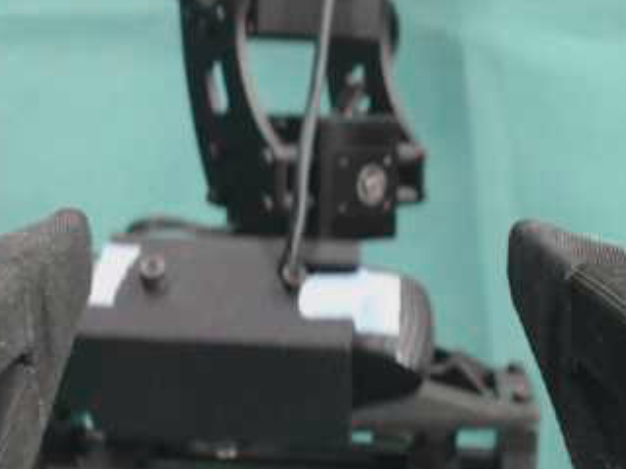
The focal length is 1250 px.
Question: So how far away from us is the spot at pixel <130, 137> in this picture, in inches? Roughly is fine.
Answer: 22

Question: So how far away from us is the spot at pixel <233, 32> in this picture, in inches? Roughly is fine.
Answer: 11

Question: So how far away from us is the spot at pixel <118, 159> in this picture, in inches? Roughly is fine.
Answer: 22

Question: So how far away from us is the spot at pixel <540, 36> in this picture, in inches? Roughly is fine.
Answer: 25

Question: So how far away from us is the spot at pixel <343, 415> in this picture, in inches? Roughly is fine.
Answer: 10

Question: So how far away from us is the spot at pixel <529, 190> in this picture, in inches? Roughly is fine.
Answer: 22

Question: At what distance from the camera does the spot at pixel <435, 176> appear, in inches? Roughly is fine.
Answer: 22

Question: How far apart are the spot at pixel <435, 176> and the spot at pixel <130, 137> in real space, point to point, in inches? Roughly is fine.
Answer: 6

